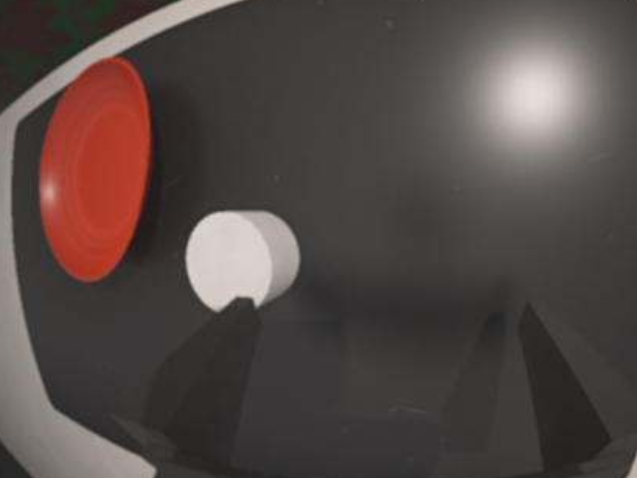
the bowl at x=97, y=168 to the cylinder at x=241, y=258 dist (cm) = 15
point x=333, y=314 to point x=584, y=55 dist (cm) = 18
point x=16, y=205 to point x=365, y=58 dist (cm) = 38
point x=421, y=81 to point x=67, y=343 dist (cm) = 34
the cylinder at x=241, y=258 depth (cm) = 13
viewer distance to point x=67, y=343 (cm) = 24
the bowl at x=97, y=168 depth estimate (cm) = 20
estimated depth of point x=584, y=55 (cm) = 11
